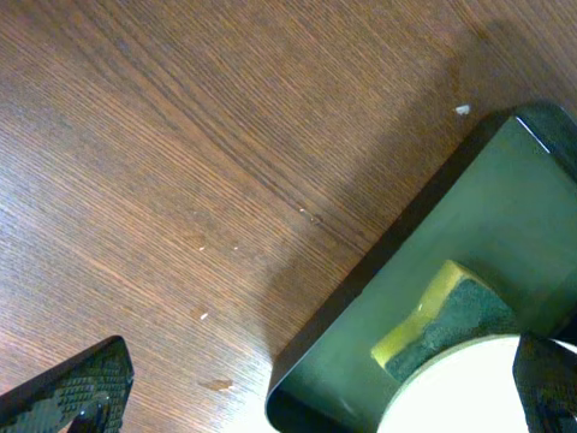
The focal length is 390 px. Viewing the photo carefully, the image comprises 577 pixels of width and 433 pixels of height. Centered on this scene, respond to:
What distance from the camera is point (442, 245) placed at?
0.274 metres

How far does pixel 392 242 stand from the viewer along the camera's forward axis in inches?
9.90

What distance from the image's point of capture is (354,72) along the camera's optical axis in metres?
0.244

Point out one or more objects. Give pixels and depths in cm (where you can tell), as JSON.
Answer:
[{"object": "white plate", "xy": [468, 391]}, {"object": "yellow-green sponge", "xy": [451, 315], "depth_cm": 26.6}, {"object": "dark green tray", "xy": [505, 229], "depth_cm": 27.4}]

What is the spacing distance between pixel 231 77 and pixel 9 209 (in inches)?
6.13

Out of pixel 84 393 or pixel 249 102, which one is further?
pixel 249 102

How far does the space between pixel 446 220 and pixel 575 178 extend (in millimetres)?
101

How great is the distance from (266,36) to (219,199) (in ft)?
0.339

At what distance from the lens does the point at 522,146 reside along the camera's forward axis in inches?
10.15

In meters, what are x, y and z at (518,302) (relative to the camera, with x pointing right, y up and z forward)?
(0.181, -0.068, 0.290)

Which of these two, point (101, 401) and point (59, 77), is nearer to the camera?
point (101, 401)

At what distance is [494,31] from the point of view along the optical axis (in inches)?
9.58

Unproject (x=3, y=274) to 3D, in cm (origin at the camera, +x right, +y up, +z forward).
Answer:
(-17.7, -3.6, 26.0)

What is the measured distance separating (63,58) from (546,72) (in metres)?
0.305

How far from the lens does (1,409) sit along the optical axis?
67 millimetres

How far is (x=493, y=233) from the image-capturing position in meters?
0.274

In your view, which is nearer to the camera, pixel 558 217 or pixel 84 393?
pixel 84 393

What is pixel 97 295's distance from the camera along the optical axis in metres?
0.268
